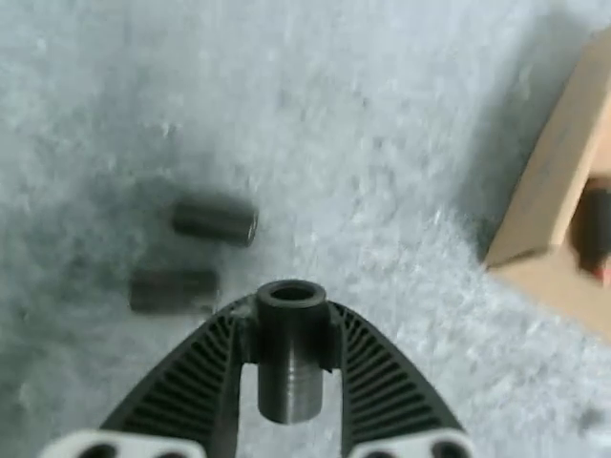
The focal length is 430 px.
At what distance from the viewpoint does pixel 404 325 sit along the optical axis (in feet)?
0.642

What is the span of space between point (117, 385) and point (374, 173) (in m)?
0.148

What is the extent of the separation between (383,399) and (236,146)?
15.1cm

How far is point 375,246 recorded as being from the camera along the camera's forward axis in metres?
0.204

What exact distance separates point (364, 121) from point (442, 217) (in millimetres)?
63

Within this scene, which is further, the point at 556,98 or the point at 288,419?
the point at 556,98

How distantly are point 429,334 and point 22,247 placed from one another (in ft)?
0.593

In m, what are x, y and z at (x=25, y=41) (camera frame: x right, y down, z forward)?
(-0.143, -0.092, 0.209)

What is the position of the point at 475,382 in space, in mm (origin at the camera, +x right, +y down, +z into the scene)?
(71, 68, 193)

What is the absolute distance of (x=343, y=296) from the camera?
196 millimetres

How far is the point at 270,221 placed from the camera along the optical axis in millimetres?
201

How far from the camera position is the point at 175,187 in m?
0.199

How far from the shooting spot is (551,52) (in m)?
0.252

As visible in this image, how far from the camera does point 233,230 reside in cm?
18.3

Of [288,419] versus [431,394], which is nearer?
[431,394]

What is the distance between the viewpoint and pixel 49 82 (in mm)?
205

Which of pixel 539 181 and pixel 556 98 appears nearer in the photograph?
pixel 539 181

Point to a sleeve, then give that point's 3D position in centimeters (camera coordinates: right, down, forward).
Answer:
[288,373], at (-0.8, 3.8, 11.3)
